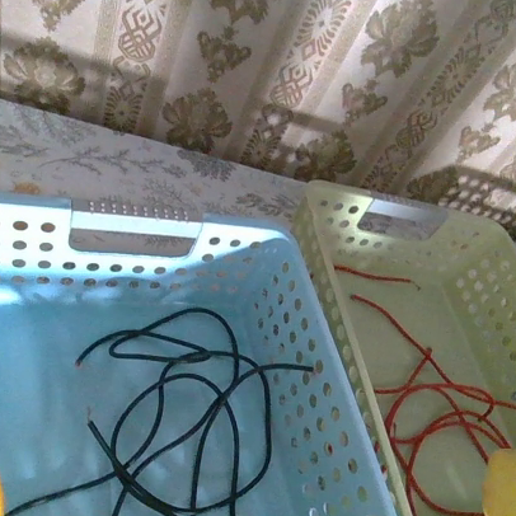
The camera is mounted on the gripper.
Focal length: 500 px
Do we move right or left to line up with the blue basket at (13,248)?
left
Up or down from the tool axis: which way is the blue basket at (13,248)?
down
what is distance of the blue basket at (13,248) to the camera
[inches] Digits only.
11.4
